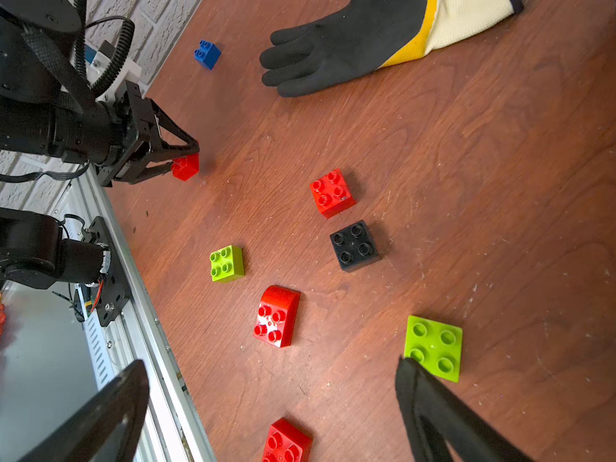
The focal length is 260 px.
I need to know: is pixel (70, 344) over 20 centimetres from the camera? Answer yes or no.
=> yes
How far is pixel (434, 70) from where the picture was taken in cm? Write numbers in words.
=> twenty-five centimetres
Is it pixel (309, 306) or pixel (217, 96) that's closer to the camera?
=> pixel (309, 306)
From where this photo was taken, how far away is pixel (204, 409) in cm? Write numbers in words.
=> twenty-seven centimetres
Need depth of pixel (138, 377) from the camera. (in cm) Write numbers in words.
=> eight centimetres
Please compute the straight-line distance between pixel (70, 344) and pixel (204, 409). (in cm) Write numbers in words.
=> thirty-one centimetres
Camera distance of pixel (377, 104) in cm? Write numbers in words.
=> twenty-six centimetres
Estimate the real-world distance between pixel (138, 377) and pixel (377, 104). (in cm) Write numbers in words.
=> twenty-seven centimetres
